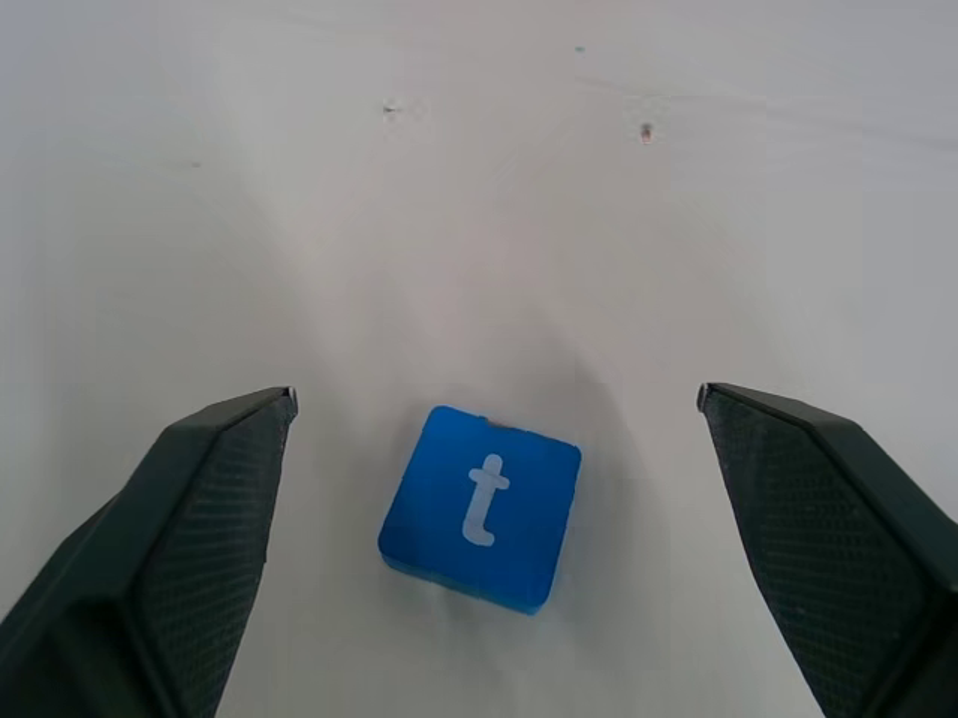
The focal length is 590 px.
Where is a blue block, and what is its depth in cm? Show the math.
Position in the image: (476, 519)
Opposite edges: (402, 480), (563, 533)
Size in the image = √((563 − 402)² + (533 − 480)²) = 169 px
Actual size ≈ 3.0 cm
Depth = focal length × actual size ÷ size in the image = 590 × 3.0 ÷ 169 = 10.5 cm
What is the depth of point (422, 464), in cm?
10.7
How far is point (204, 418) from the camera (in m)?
0.079
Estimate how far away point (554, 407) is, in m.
0.128
